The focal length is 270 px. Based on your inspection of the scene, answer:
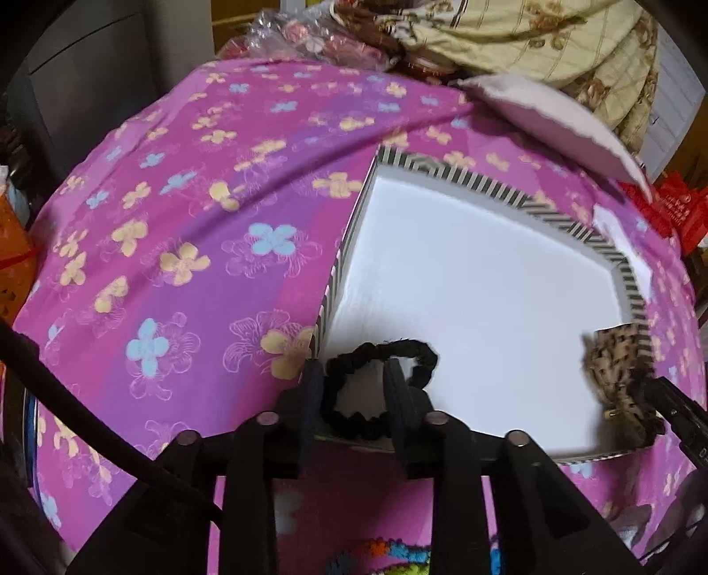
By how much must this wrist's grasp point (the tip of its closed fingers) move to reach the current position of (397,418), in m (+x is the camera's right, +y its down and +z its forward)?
(0.015, 0.006, -0.046)

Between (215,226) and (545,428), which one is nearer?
(545,428)

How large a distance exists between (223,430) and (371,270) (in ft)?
0.478

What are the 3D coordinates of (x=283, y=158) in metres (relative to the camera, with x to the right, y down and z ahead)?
(-0.066, -0.128, 0.223)

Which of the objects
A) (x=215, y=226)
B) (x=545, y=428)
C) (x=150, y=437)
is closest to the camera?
(x=150, y=437)

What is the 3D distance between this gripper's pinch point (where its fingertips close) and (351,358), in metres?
0.021

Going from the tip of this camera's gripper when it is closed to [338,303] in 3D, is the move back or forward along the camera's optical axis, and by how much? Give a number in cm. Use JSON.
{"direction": "forward", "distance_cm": 4.6}

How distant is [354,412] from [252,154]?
0.270 m

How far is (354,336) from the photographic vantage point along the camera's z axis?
0.556 ft

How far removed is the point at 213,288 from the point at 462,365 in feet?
0.592

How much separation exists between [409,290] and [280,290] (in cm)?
9.0

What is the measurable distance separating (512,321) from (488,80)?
17.77 inches

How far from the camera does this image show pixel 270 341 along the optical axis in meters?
0.165

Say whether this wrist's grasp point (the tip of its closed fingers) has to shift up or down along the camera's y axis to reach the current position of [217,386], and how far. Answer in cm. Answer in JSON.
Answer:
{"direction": "down", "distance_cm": 2.0}

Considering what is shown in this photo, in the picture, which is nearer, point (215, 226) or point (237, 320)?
point (237, 320)

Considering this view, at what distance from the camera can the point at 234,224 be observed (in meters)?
0.202

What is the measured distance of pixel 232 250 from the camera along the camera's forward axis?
0.192 metres

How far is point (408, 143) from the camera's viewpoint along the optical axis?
289 millimetres

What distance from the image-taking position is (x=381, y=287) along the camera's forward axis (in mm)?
188

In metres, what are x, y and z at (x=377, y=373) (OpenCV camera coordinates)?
(0.014, 0.045, 0.158)

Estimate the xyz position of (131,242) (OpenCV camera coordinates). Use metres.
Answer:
(-0.195, -0.048, 0.174)

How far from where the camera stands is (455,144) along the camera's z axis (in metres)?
0.307

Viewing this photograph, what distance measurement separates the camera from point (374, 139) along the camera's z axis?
26.6cm

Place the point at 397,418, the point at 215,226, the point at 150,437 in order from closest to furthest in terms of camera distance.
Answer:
the point at 397,418, the point at 150,437, the point at 215,226

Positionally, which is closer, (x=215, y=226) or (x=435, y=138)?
(x=215, y=226)

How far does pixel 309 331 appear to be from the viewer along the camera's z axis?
6.73 inches

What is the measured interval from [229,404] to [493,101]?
0.517 meters
